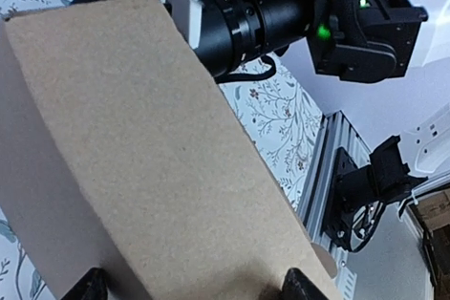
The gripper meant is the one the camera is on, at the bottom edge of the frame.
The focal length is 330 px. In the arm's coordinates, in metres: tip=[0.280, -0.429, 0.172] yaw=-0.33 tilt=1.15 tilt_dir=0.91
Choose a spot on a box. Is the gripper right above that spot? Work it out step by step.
Box: pixel (127, 171)
Spot straight below the gripper: (195, 287)
Offset right in the picture: about -0.031 m
Offset up in the picture: about 0.028 m
Picture right, in the arm's axes = (cos(yaw), sin(yaw)) = (cos(-0.33), sin(-0.33)) = (0.946, -0.324)
Picture up, in the arm's axes = (-sin(yaw), cos(yaw)) = (0.324, 0.946)
Move = offset right * picture right + offset up * picture up = -0.031 * (0.946, -0.324) + 0.028 * (0.324, 0.946) = (-0.020, 0.037) m
Goal = tip + move = (0.280, -0.429) + (-0.020, 0.037) = (0.260, -0.392) m
Length of the move = sqrt((-0.020)^2 + 0.037^2) = 0.042 m
Lined up (within 0.02 m)? 0.042 >= 0.02, so no
